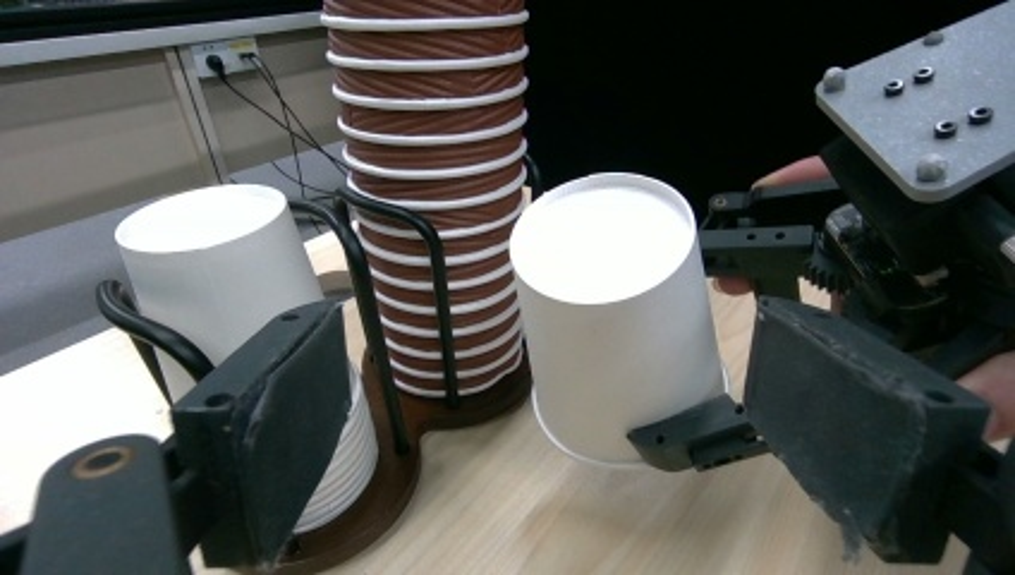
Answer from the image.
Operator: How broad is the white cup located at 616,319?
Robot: 58 mm
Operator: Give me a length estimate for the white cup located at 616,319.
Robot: 85 mm
